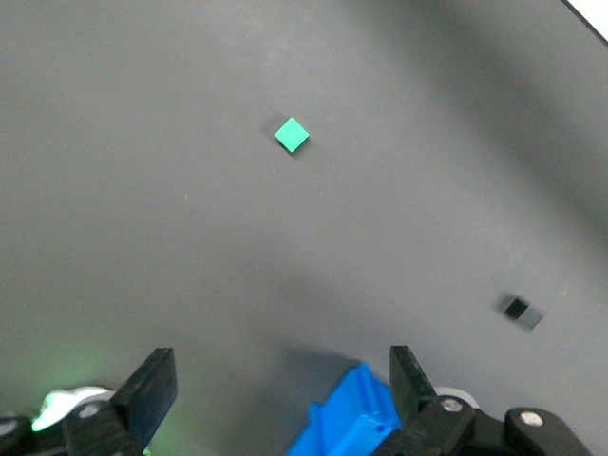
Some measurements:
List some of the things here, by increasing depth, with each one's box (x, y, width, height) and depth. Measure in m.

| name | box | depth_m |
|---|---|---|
| blue plastic block | [287, 363, 114, 93] | 0.529 |
| green cube | [275, 118, 35, 35] | 0.546 |
| black and gray cube | [504, 298, 40, 33] | 0.626 |

